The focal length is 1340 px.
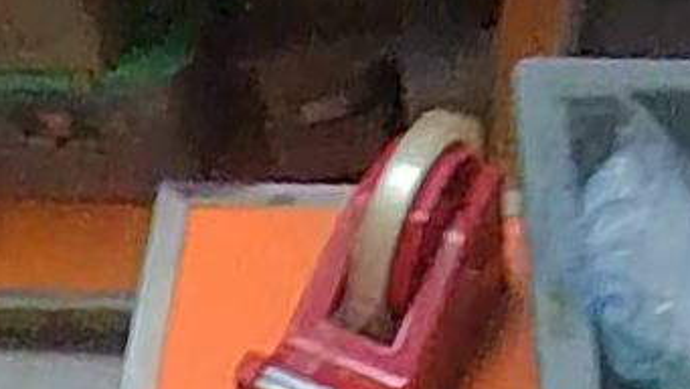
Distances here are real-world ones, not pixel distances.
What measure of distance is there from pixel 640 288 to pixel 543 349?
0.177 feet

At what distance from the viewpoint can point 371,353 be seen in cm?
54.3

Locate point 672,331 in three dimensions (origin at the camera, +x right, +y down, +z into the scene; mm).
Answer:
(117, 50, 501)

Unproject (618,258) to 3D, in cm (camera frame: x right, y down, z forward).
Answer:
(9.6, 2.3, 48.9)

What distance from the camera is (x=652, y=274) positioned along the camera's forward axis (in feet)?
1.60

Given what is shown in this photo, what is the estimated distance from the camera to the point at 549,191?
0.54 meters

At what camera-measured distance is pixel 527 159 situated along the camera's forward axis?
1.829ft

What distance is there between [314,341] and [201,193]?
157mm

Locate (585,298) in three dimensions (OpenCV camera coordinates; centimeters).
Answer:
(8.6, 3.8, 49.8)

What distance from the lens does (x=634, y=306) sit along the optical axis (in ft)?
1.63

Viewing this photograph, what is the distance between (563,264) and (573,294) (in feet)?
0.04

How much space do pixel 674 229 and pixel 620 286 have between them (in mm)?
27

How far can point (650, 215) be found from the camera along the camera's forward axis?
0.49 meters

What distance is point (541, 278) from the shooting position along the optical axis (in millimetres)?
501

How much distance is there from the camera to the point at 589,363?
523 millimetres

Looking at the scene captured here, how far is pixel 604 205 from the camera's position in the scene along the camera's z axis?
51.2 centimetres
